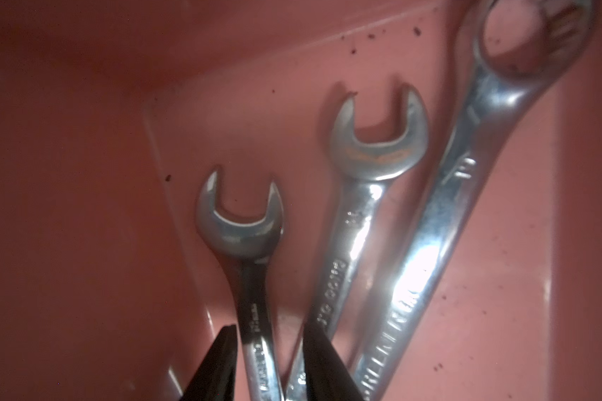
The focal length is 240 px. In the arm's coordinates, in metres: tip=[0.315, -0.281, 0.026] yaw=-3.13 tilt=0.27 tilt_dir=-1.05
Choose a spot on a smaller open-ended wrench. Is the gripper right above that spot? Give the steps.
Smaller open-ended wrench: pixel (247, 241)
Spot straight below the gripper: (275, 318)
Error right in the picture ≈ -0.011 m
Error up in the picture ≈ 0.033 m
Picture right, in the arm's axes = (cos(yaw), sin(yaw)) = (cos(-3.13), sin(-3.13)) = (-1.000, -0.012)
Picture up, in the arm's axes = (-sin(yaw), cos(yaw)) = (0.012, -1.000)
Move = error right × picture right + error up × picture up = -0.011 × (-1.000, -0.012) + 0.033 × (0.012, -1.000) = (0.011, -0.033) m
New position = tip + move = (0.315, -0.281) + (0.011, -0.033) = (0.326, -0.314) m
Distance to move = √(0.011² + (-0.033)²) = 0.035 m
Lined up (within 0.02 m)? 0.035 ≥ 0.02, so no
